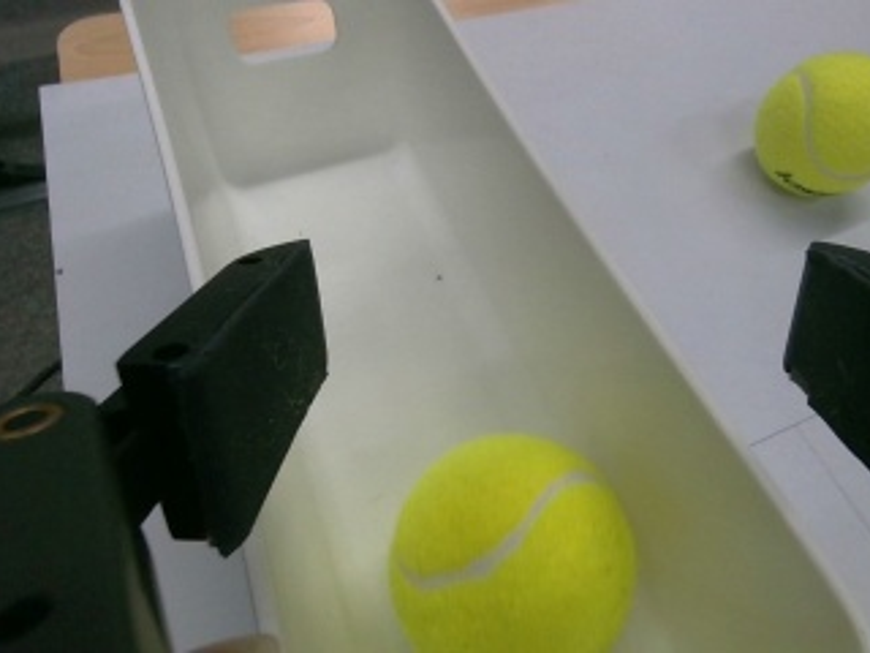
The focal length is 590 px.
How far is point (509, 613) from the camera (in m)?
0.14
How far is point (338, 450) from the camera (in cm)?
20.9
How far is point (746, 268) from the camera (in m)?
0.28
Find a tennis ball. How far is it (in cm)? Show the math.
Position in the image: (833, 115)
Edge pixels: (833, 55), (833, 194)
Span in pixels = 194 − 55 = 139 px
Actual span ≈ 6.2 cm
Depth = focal length × actual span / span in pixels = 590 × 6.2 / 139 = 26.3 cm
